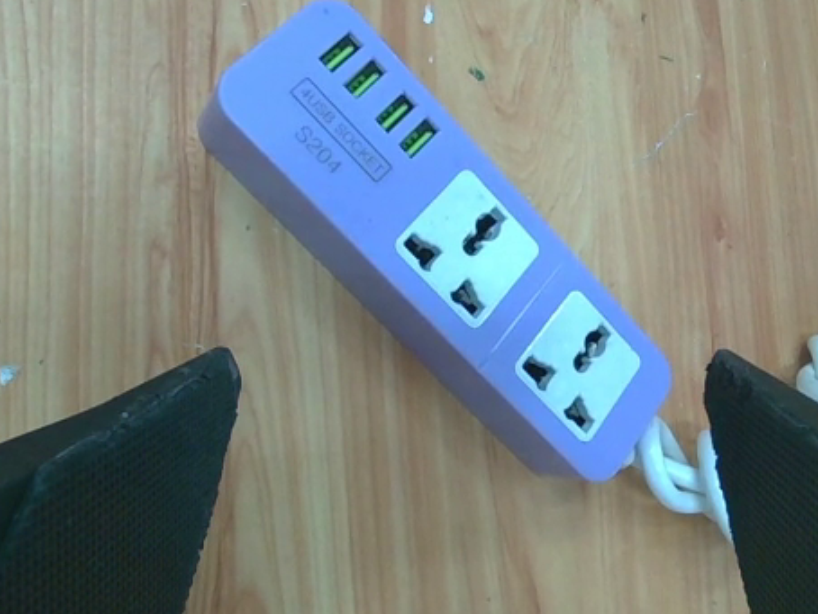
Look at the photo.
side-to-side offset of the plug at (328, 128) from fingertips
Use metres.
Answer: left by 0.039
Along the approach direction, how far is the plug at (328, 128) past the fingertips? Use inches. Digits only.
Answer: 3.1
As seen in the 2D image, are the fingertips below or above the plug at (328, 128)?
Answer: below
